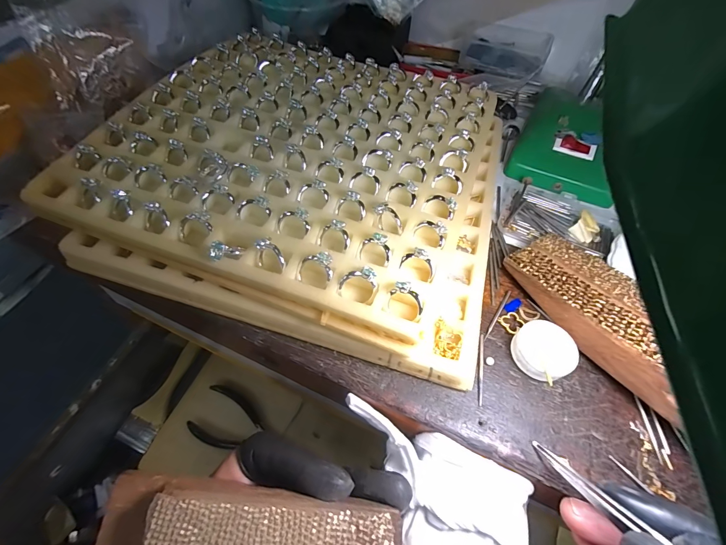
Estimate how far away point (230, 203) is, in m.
0.24
